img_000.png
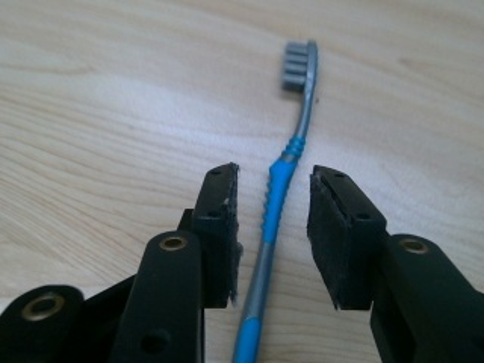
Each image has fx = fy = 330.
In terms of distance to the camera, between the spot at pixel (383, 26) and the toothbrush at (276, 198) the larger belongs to the spot at pixel (383, 26).
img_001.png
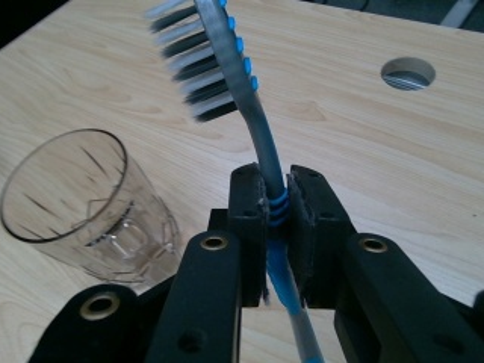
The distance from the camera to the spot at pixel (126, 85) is 396 millimetres.
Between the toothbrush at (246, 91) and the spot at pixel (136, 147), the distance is 278 millimetres.
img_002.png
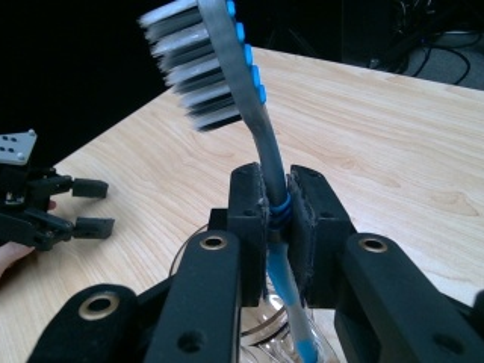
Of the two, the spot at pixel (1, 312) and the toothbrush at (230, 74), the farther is the spot at pixel (1, 312).
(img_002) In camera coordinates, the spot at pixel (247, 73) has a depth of 75 millimetres.
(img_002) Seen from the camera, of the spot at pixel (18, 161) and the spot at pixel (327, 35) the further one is the spot at pixel (327, 35).
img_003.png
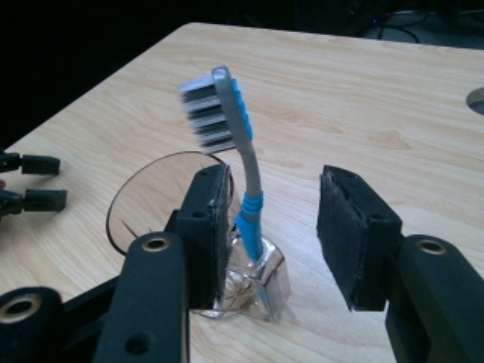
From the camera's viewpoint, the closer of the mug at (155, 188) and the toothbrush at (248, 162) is the toothbrush.
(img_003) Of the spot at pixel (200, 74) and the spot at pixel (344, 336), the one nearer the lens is the spot at pixel (344, 336).
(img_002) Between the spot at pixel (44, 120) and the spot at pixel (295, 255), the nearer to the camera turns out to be the spot at pixel (295, 255).
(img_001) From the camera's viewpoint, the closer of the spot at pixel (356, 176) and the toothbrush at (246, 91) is the toothbrush at (246, 91).
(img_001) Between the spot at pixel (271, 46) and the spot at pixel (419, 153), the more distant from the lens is the spot at pixel (271, 46).
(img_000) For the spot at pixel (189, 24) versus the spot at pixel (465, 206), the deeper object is the spot at pixel (189, 24).
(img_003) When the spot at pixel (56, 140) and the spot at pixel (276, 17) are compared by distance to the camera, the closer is the spot at pixel (56, 140).
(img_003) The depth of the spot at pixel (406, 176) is 275 millimetres.
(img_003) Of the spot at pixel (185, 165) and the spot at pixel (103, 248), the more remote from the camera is the spot at pixel (103, 248).
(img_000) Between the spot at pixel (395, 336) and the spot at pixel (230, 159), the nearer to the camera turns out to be the spot at pixel (395, 336).
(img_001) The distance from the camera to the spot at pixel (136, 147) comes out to 335 millimetres.
